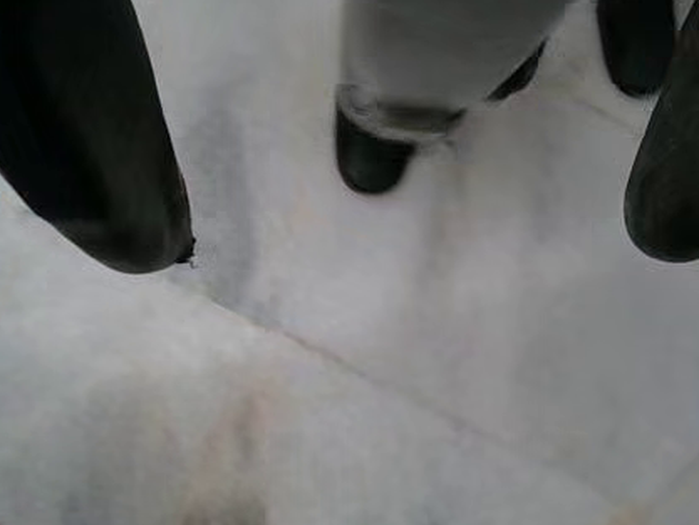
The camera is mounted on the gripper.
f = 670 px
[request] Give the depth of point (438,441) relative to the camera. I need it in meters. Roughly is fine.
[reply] 0.63
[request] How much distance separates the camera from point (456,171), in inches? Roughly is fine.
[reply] 25
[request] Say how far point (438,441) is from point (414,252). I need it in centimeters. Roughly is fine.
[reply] 18
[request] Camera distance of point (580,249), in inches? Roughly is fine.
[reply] 25
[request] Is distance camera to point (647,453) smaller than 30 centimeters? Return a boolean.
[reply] false
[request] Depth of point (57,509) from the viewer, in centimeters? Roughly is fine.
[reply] 62
